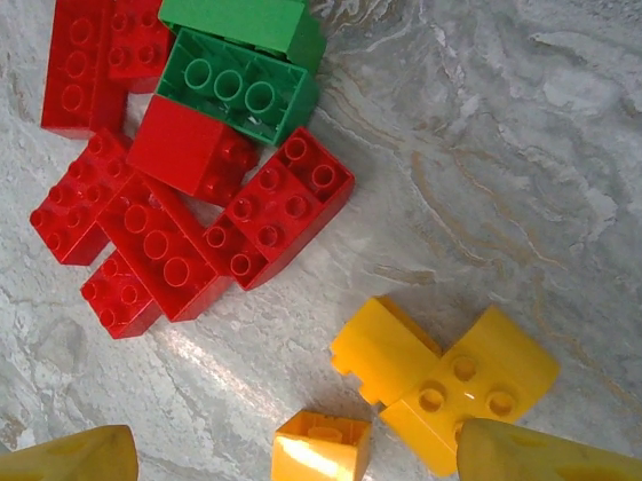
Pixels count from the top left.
If the green brick at pixel (259, 94) tows the orange lego at pixel (494, 372) behind it, which way is the pair heading in the image, right or left?

left

Which side of the photo, bottom or top, should a crop start from so that the orange lego at pixel (494, 372) disappears before the yellow lego at pixel (319, 451)?

top

If the green brick at pixel (259, 94) and the orange lego at pixel (494, 372) swapped places, which way would the orange lego at pixel (494, 372) have to move across the image, right or left?

left

